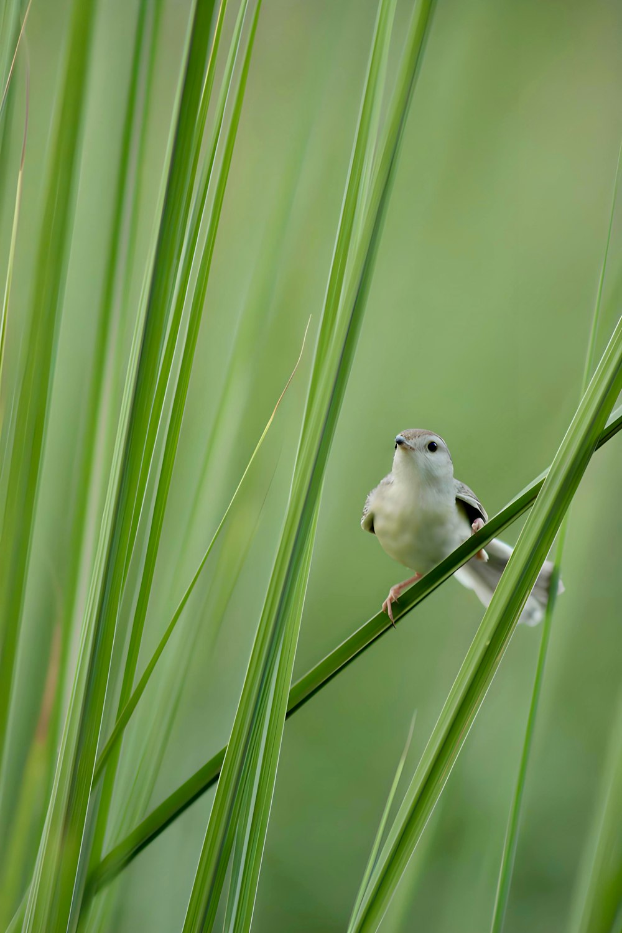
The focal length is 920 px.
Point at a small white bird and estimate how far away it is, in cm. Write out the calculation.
Location: (437, 524)
Endpoints: (390, 471), (530, 624)
Span in pixels = sqrt((530 - 390)^2 + (624 - 471)^2) = 207 px
Physical span ≈ 8.2 cm
Distance from the camera = focal length * physical span / span in pixels = 920 * 8.2 / 207 = 36.4 cm
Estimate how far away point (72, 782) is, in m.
0.193
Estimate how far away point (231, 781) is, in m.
0.196
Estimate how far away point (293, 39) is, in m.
0.490
